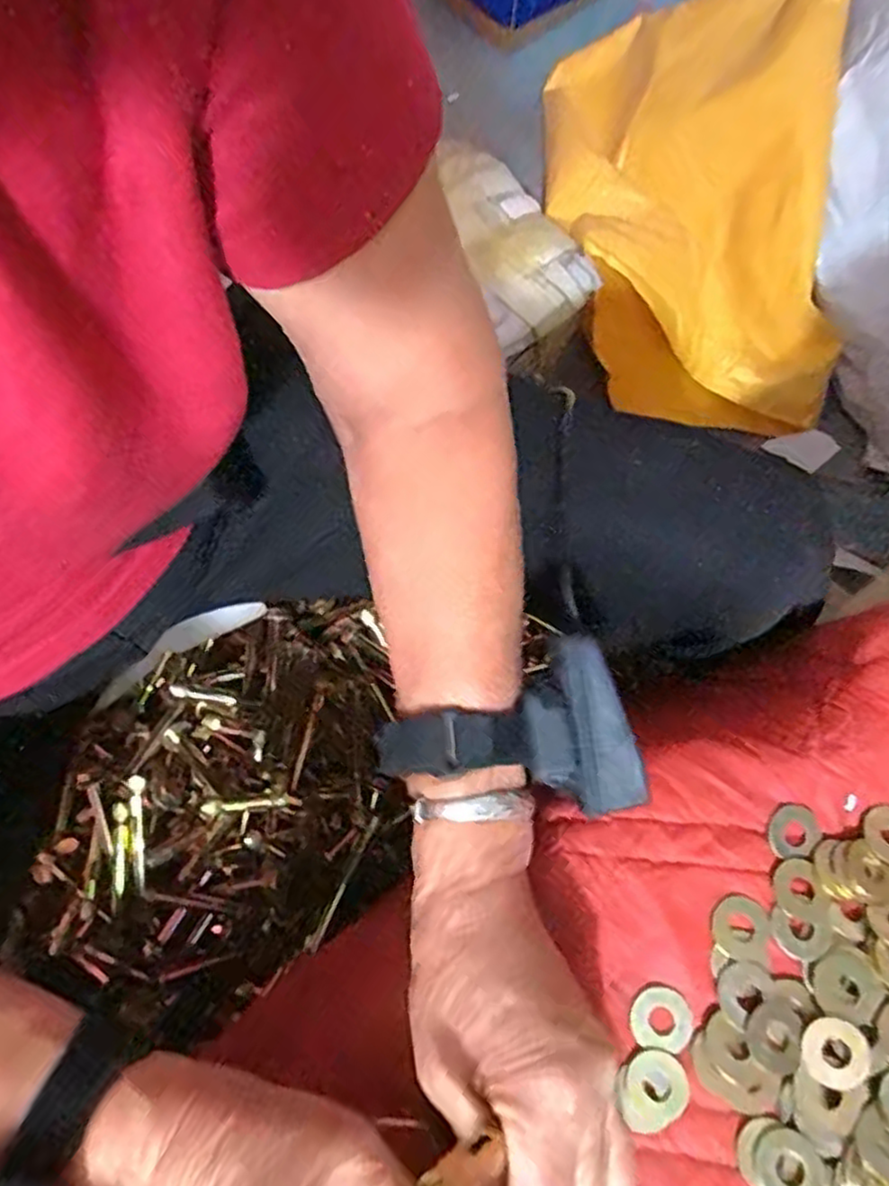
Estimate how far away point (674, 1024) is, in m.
0.28
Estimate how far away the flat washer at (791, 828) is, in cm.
30.7
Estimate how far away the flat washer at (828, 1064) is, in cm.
27.4
